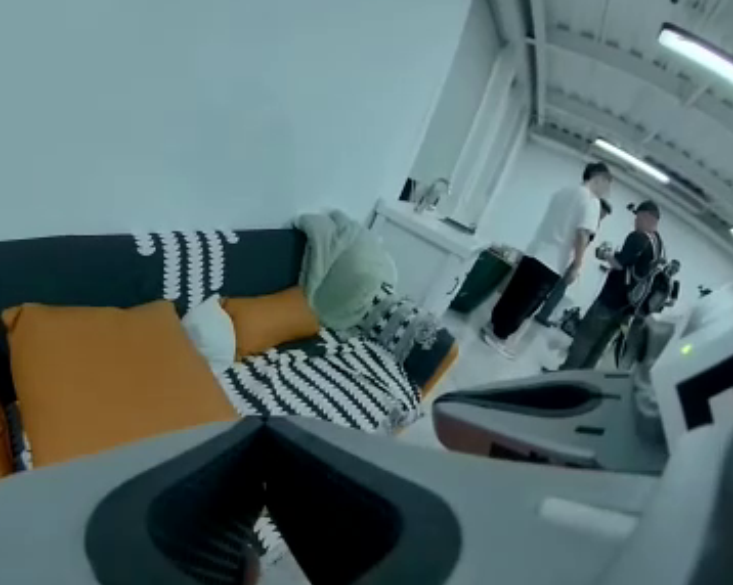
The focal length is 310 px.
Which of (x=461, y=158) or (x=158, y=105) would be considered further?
(x=461, y=158)

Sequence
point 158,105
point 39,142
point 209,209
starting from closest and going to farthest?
point 39,142, point 158,105, point 209,209

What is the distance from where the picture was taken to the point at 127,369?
1.397 feet

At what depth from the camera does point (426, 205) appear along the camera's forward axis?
77.44 inches

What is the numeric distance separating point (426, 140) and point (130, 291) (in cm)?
216.8

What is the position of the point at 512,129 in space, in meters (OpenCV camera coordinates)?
(2.071, -2.096, 3.922)

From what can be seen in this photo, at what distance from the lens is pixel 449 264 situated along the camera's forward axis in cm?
149.7

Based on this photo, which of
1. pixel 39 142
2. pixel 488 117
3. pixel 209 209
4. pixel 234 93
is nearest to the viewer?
pixel 39 142

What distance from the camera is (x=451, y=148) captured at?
8.790ft

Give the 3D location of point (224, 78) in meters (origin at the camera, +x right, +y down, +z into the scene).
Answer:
(-0.304, -0.509, 0.573)

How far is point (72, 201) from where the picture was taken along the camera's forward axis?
0.418 m

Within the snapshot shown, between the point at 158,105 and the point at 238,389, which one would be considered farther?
the point at 238,389

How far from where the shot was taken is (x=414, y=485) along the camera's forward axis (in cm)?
7.3

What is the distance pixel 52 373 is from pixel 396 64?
4.798ft

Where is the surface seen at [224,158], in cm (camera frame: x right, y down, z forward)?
(-35.4, -35.4, 69.7)

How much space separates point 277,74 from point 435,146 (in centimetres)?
188.2

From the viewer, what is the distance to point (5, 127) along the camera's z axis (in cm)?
24.2

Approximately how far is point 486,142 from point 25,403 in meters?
3.576

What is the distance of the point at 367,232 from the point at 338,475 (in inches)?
49.28

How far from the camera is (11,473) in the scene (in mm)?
224

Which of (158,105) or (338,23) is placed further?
(338,23)

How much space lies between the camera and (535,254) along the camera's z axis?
8.346 feet

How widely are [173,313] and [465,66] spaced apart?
2.639m
